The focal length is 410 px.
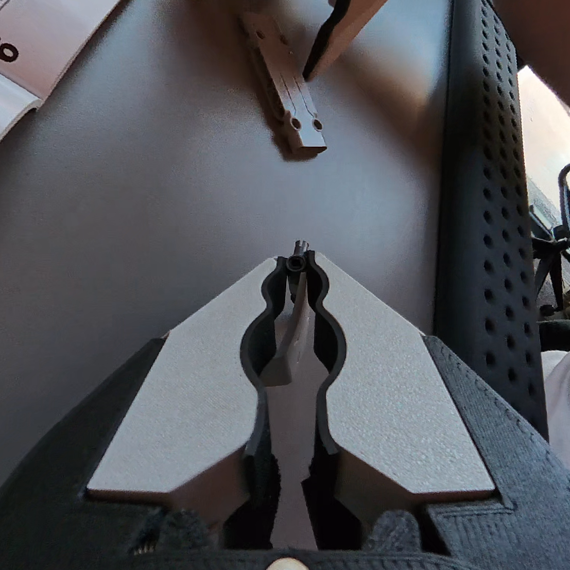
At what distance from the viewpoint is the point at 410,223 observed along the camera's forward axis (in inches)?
10.14

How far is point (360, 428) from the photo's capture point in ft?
0.239

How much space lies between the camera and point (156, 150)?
0.161m

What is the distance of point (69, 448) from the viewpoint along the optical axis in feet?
0.236

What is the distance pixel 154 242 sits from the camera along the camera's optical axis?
0.149 m

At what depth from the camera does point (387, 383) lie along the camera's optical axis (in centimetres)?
8.2

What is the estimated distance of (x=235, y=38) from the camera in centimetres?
20.8

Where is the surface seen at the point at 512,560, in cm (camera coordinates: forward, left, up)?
(5.4, -3.1, -3.7)

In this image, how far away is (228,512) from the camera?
7.5cm

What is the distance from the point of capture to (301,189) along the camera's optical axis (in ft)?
0.674
